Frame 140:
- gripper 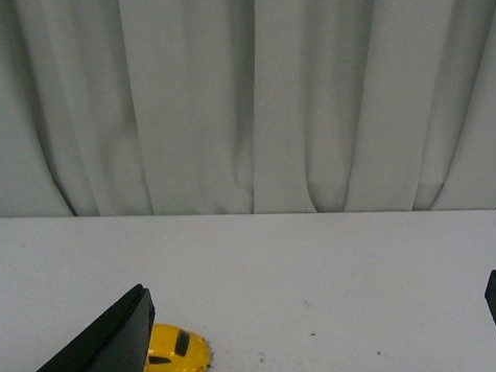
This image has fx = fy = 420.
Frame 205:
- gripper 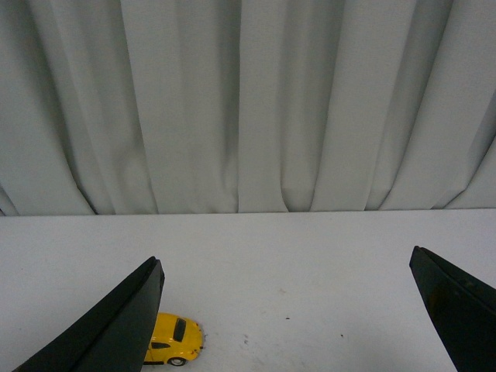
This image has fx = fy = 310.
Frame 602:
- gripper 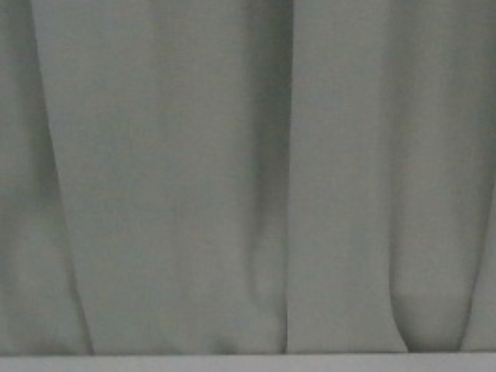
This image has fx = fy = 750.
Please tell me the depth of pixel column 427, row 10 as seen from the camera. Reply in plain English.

Pixel column 427, row 10 is at a depth of 41.4 centimetres.

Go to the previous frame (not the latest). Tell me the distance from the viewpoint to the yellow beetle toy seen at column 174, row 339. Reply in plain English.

The distance from the camera to the yellow beetle toy seen at column 174, row 339 is 32.4 centimetres.

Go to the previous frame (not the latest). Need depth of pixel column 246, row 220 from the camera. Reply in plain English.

Looking through the camera, pixel column 246, row 220 is about 55.3 centimetres away.

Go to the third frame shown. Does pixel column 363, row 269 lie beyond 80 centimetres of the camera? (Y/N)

N

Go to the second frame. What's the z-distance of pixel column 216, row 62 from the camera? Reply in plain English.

Judging by eye, pixel column 216, row 62 is 40.1 centimetres from the camera.

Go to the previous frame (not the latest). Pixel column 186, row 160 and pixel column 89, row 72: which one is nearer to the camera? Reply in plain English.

Looking at pixel column 186, row 160 and pixel column 89, row 72, the camera sits closer to pixel column 89, row 72.

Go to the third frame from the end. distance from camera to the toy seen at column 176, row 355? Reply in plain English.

From the lens, the toy seen at column 176, row 355 is about 32.7 centimetres away.

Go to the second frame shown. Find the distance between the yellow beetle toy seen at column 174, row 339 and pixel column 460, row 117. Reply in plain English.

The 3D distance between the yellow beetle toy seen at column 174, row 339 and pixel column 460, row 117 comes to 46.9 centimetres.

